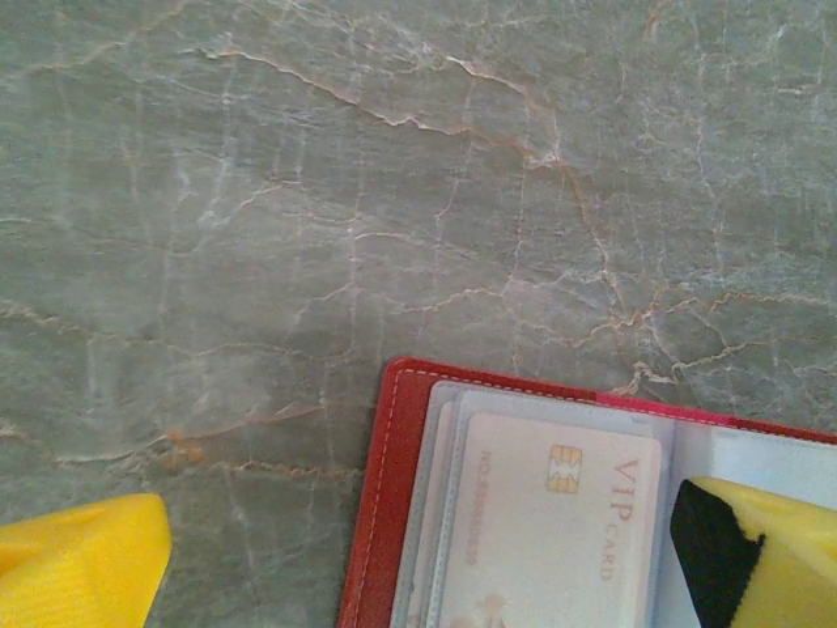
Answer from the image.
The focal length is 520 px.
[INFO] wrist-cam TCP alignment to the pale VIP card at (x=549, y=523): right: 34 mm; down: 34 mm
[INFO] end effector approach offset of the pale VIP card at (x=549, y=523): 27 mm
